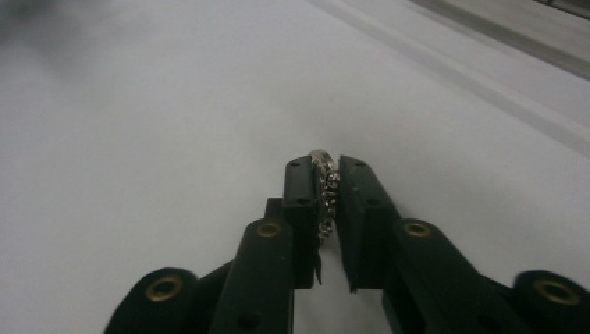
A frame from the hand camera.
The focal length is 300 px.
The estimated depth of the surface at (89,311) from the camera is 13.0 centimetres.
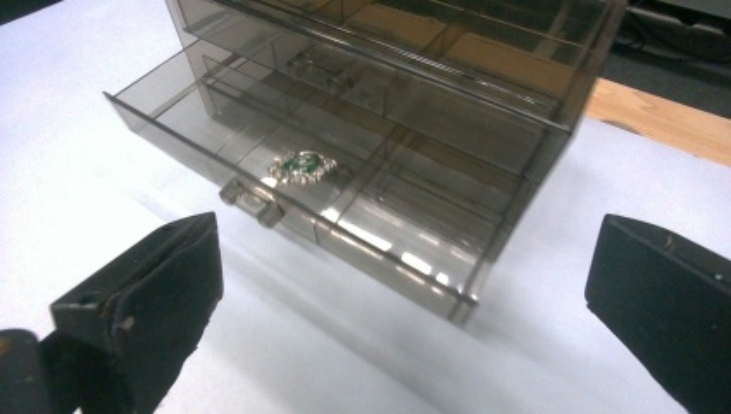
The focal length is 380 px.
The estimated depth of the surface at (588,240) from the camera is 23.3 centimetres.
